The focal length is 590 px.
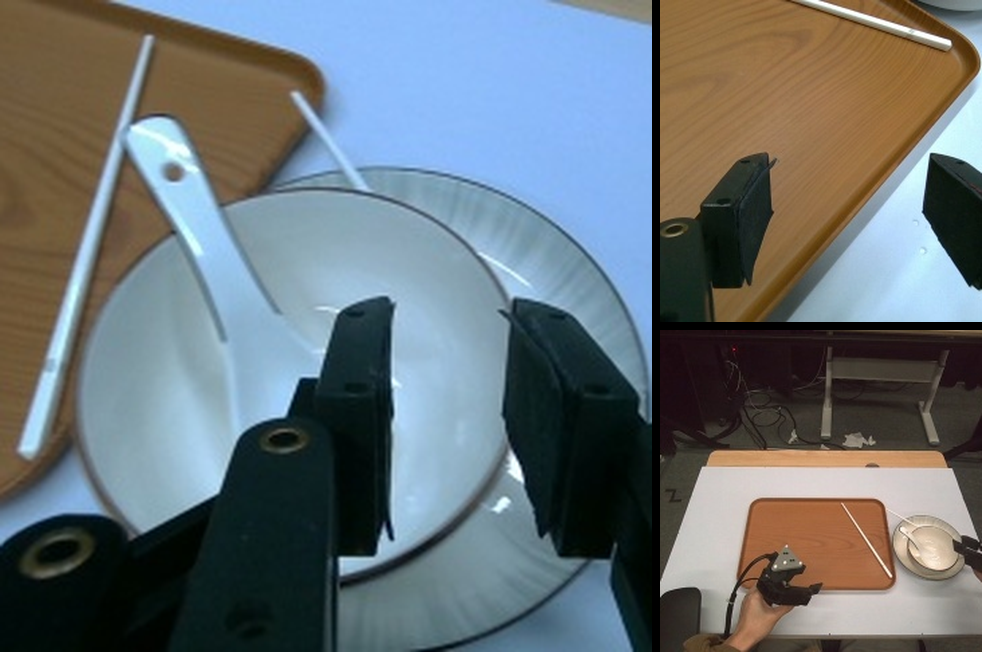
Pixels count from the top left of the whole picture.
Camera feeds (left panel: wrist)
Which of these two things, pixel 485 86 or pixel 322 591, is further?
pixel 485 86

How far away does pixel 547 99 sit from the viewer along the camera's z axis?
0.305 m

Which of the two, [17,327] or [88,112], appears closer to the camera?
[17,327]

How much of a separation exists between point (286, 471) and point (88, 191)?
259 mm

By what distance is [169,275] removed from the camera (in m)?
0.179

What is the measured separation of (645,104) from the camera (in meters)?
0.298

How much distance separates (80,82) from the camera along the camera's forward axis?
335mm

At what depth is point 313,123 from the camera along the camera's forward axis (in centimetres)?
29.6

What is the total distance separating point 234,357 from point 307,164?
0.471 ft

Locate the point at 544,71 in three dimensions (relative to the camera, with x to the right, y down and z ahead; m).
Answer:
(0.123, -0.143, 0.317)

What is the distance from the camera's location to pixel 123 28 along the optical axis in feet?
1.167

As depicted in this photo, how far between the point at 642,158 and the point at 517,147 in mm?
63

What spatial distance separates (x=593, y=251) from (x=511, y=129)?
0.279 feet

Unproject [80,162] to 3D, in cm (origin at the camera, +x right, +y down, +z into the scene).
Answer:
(-11.7, -8.0, 30.1)

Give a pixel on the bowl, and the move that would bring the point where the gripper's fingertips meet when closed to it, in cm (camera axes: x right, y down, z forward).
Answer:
(422, 257), offset (0.7, -2.8, 6.8)

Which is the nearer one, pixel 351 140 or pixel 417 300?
pixel 417 300

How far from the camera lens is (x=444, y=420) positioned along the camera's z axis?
182 mm

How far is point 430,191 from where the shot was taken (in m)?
0.242
